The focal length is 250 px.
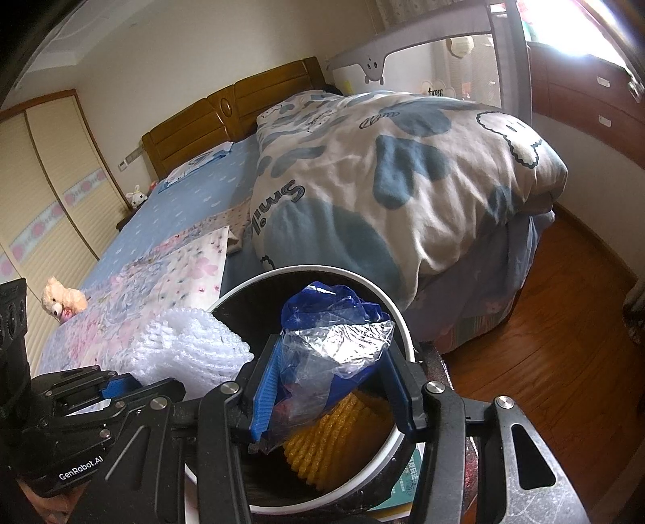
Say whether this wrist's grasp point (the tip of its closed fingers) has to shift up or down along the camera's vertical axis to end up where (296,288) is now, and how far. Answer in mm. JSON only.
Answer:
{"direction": "up", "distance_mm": 25}

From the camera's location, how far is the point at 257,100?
168.6 centimetres

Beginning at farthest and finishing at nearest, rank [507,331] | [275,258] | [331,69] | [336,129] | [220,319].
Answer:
[331,69]
[507,331]
[336,129]
[275,258]
[220,319]

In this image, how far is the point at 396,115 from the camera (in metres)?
0.395

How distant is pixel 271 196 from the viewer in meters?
0.407

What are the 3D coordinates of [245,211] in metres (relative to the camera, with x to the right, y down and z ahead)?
(-0.215, -0.170, 0.611)

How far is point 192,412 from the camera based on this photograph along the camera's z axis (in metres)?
0.067

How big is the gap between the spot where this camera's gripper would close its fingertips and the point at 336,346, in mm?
34

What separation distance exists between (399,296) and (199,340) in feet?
0.727

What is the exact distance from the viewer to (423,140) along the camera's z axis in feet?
1.020

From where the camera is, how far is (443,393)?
0.072m

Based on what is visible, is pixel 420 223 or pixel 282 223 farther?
pixel 282 223

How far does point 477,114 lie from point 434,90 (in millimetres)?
479

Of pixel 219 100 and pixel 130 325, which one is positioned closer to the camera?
pixel 130 325

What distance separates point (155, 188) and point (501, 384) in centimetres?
256.1

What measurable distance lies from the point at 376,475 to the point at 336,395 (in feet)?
0.235

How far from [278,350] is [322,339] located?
2.2 centimetres

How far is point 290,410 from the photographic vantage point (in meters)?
0.100

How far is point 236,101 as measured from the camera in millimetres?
1648

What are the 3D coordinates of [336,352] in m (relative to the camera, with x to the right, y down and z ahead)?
(0.003, 0.030, 0.094)

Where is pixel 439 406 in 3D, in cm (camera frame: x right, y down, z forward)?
(3.6, 4.2, 6.6)

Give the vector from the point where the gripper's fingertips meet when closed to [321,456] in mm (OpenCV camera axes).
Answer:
(-5, 80, 2)

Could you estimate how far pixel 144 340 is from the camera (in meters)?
0.123

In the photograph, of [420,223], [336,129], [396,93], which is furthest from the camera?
[396,93]

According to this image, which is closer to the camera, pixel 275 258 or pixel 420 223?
pixel 420 223

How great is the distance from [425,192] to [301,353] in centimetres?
25.4

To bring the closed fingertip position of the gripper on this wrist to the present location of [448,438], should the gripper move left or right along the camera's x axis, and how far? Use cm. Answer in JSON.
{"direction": "right", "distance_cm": 3.2}
